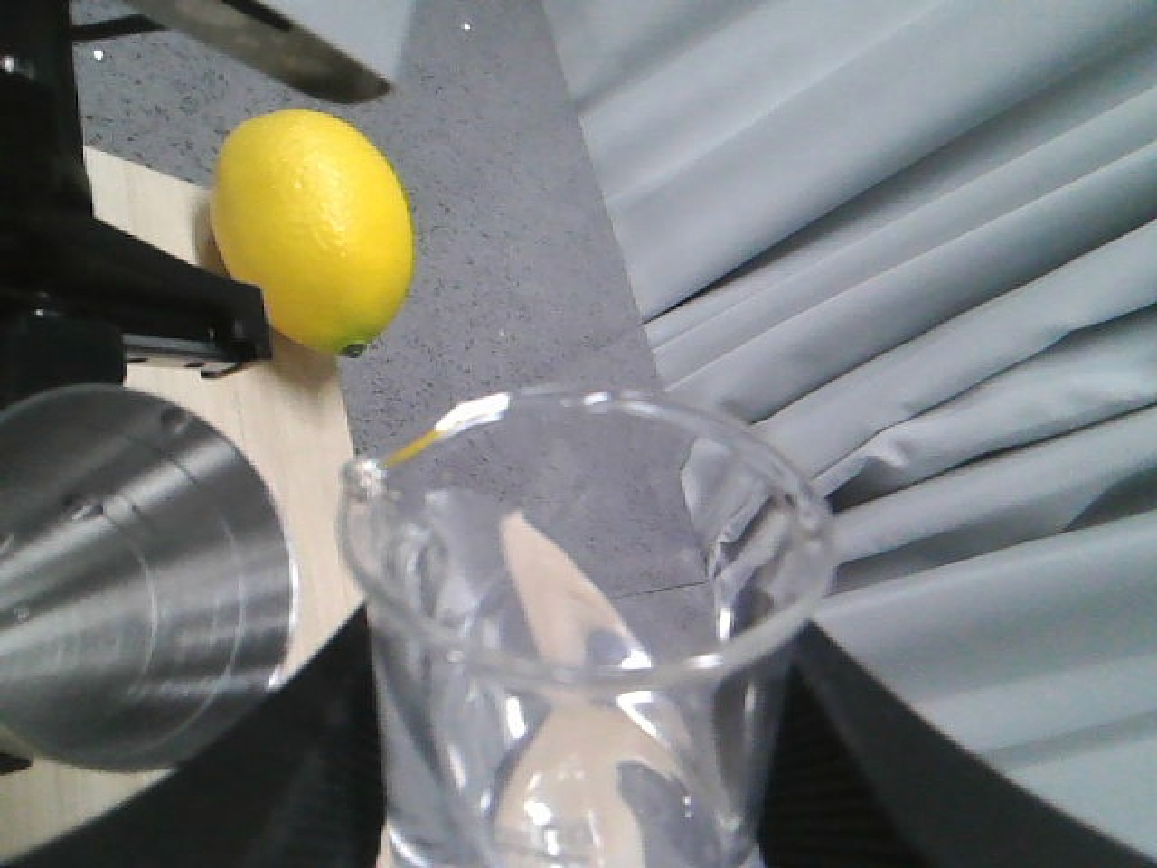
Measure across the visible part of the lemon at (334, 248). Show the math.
Actual span ≈ 7.9 cm
Endpoints: (236, 129), (391, 318)
Span in the image = sqrt((391 - 236)^2 + (318 - 129)^2) = 244 px
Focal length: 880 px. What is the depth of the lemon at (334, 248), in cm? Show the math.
Distance from the camera = focal length * actual span / span in the image = 880 * 7.9 / 244 = 28.5 cm
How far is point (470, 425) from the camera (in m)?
0.107
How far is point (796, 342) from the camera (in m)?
0.596
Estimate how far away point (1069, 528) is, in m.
0.522
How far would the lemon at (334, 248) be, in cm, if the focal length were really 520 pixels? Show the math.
Distance from the camera = focal length * actual span / span in the image = 520 * 7.9 / 244 = 16.8 cm
